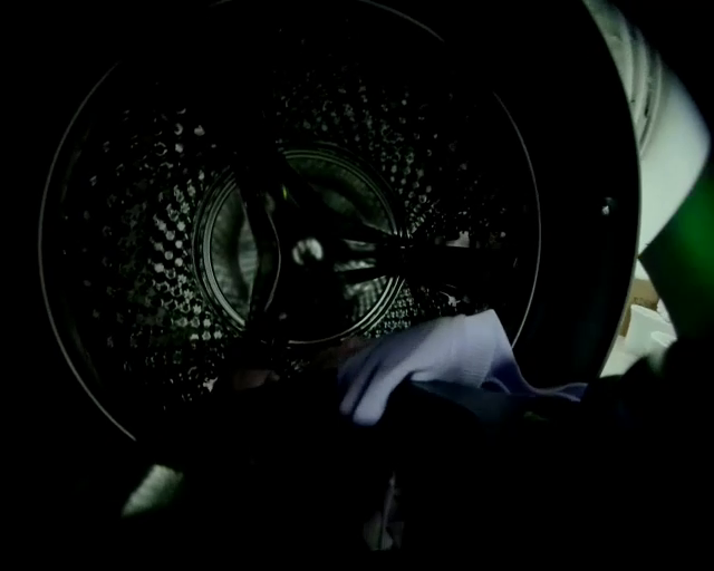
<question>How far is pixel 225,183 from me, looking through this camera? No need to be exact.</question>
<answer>roughly 27 cm</answer>
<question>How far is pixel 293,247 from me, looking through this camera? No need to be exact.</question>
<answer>roughly 37 cm</answer>
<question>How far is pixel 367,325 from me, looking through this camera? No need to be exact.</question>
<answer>roughly 46 cm</answer>
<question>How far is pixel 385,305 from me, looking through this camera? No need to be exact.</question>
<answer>roughly 46 cm</answer>
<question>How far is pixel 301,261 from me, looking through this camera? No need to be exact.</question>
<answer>roughly 39 cm</answer>
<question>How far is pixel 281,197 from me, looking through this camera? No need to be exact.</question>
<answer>roughly 33 cm</answer>
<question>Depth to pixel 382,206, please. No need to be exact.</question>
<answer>roughly 40 cm</answer>
